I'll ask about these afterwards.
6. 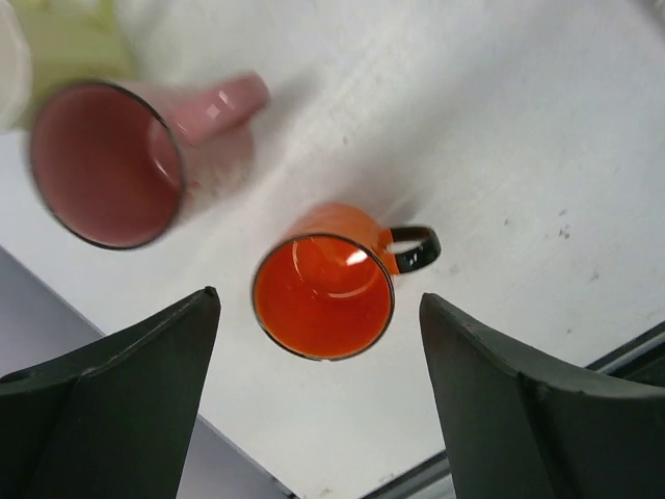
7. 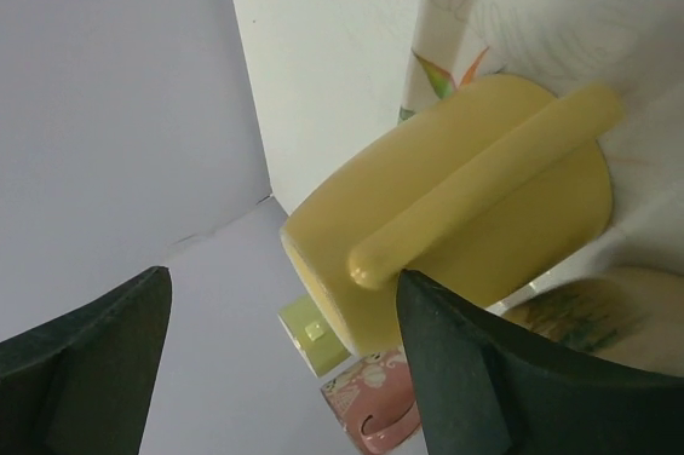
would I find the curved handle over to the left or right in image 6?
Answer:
left
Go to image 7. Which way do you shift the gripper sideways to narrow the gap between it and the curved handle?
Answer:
right
